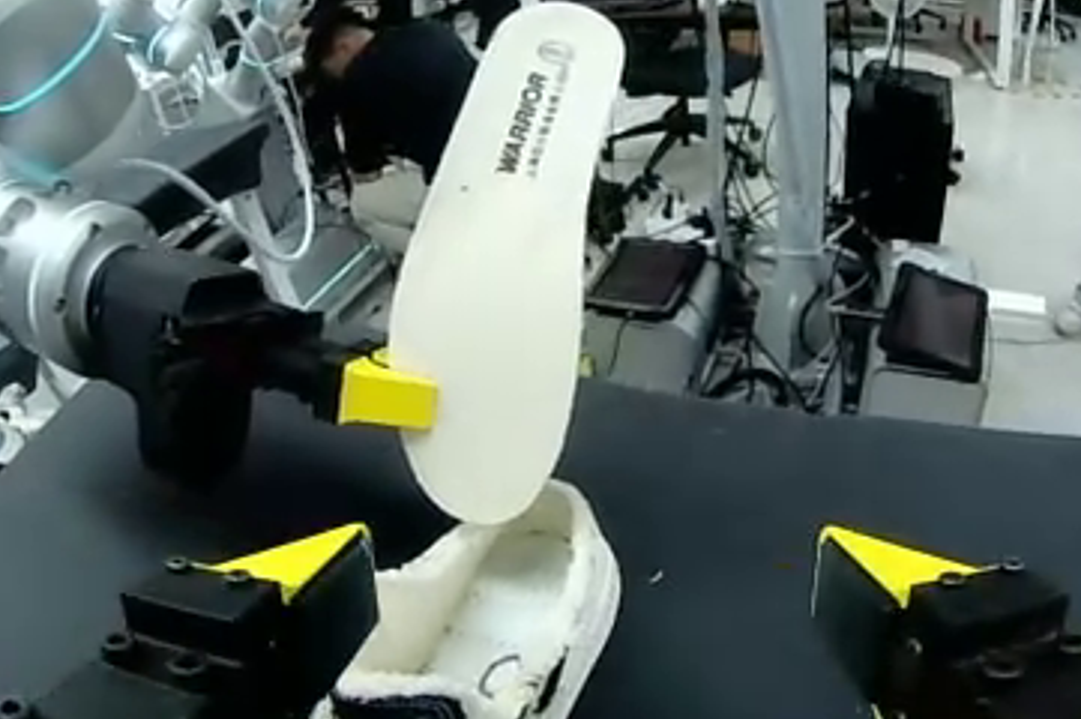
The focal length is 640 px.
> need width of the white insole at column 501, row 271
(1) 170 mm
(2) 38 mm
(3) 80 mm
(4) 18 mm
3
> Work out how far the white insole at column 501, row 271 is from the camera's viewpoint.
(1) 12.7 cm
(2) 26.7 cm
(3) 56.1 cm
2
